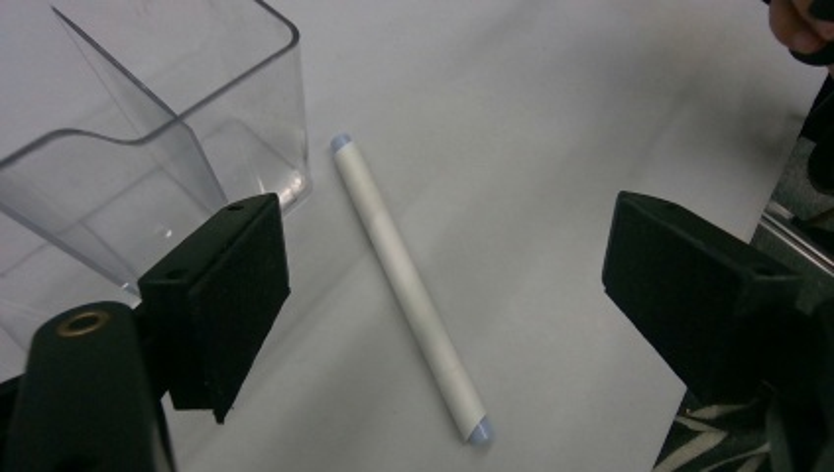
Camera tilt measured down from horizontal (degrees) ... 65
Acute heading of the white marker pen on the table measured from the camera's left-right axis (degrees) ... 64
